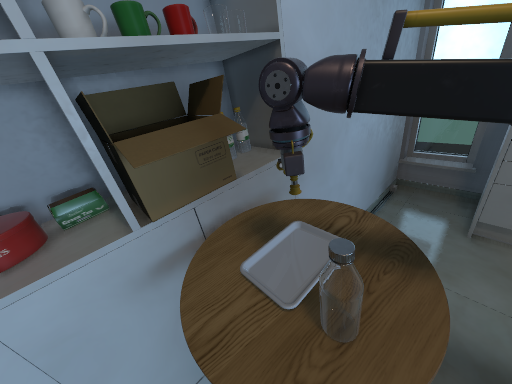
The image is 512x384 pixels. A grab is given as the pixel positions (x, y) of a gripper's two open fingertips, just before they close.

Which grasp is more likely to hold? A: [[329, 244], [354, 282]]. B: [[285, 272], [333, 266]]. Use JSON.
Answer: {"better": "A", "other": "finger_hits_object"}

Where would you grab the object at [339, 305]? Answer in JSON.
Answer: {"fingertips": [[313, 257], [371, 274]]}

